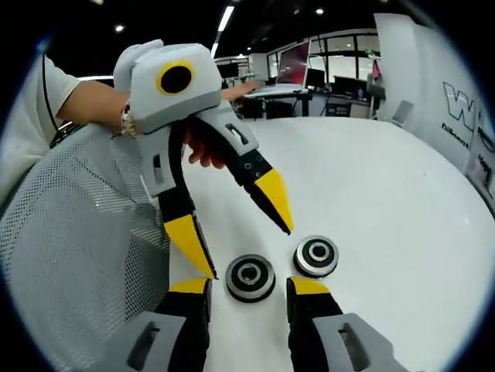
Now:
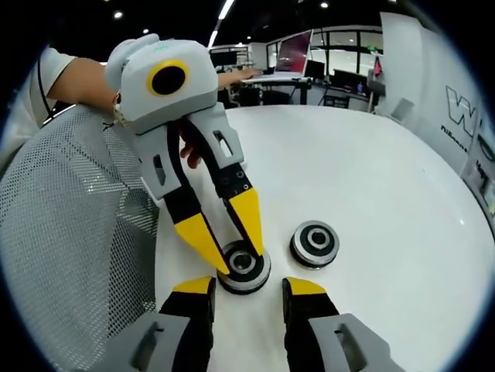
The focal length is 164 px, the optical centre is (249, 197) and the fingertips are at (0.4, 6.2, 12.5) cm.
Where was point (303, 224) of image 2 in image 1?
[305, 239]
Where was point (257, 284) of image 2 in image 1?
[263, 293]
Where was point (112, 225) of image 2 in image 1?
[124, 241]
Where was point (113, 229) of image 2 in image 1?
[125, 244]
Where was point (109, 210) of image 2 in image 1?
[119, 225]
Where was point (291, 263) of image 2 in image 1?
[295, 274]
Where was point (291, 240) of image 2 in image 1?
[294, 254]
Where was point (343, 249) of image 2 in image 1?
[343, 259]
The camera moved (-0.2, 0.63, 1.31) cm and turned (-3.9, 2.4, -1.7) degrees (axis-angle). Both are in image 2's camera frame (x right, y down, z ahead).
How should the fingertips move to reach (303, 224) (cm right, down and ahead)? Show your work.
In image 1: (305, 239)
Lens distortion: small
With the camera's turn undone = (305, 239) rotated by (3.9, -2.4, 1.7) degrees = (296, 228)
Parallax in x = 296 - 303 = -7 px, too small to triangulate
Depth by eye: about 13.9 cm
Right of the camera: about 4.8 cm
Down from the camera: about 2.4 cm
Offset = (right, down, depth) - fingertips = (4.8, 2.4, 13.9) - (0.4, 6.2, 12.5) = (4.4, -3.8, 1.4) cm
Would closing now pinch that exact spot? no
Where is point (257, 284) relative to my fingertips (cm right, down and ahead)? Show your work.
In image 1: (263, 293)
Lens distortion: too large to triangulate
Depth by eye: about 10.5 cm
Right of the camera: about 0.6 cm
Down from the camera: about 6.1 cm
Offset = (right, down, depth) - fingertips = (0.6, 6.1, 10.5) - (0.4, 6.2, 12.5) = (0.2, -0.1, -2.0) cm
Would closing now pinch that exact spot? yes
